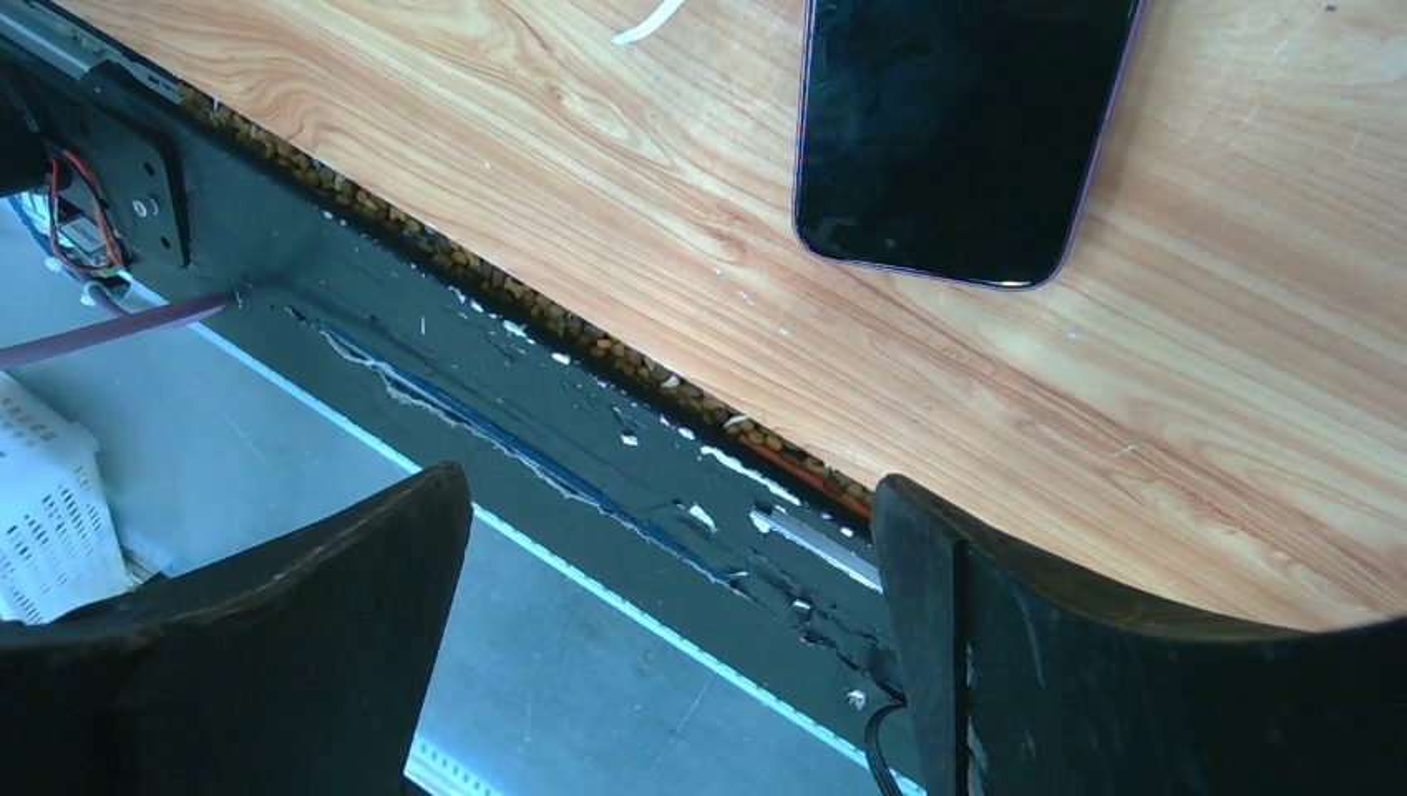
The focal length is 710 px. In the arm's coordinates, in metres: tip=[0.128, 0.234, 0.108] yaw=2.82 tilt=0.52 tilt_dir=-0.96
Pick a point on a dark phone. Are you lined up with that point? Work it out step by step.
Dark phone: pixel (963, 133)
Where the gripper would land: (808, 298)
Gap right in the image ≈ 0.039 m
Gap up in the image ≈ 0.055 m
Image right, in the arm's axes = (cos(yaw), sin(yaw)) = (cos(2.82), sin(2.82)) = (-0.949, 0.316)
Image up, in the arm's axes = (-sin(yaw), cos(yaw)) = (-0.316, -0.949)
Move = gap right × image right + gap up × image up = 0.039 × (-0.949, 0.316) + 0.055 × (-0.316, -0.949) = (-0.054, -0.040) m
New position = tip + move = (0.128, 0.234) + (-0.054, -0.040) = (0.074, 0.194) m
Length of the move = √((-0.054)² + (-0.040)²) = 0.067 m
Lined up (within 0.02 m)? 0.067 ≥ 0.02, so no
